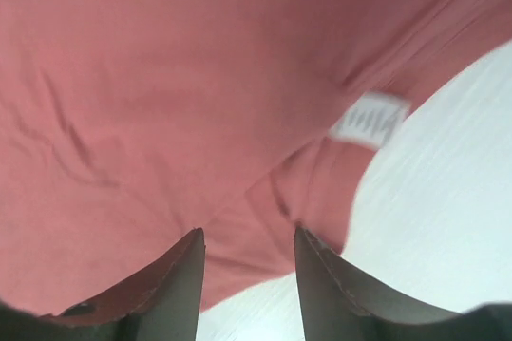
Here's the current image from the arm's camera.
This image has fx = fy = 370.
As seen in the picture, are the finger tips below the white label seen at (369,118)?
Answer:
yes
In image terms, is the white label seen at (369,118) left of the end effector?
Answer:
no
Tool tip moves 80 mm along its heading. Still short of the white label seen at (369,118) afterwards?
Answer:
no
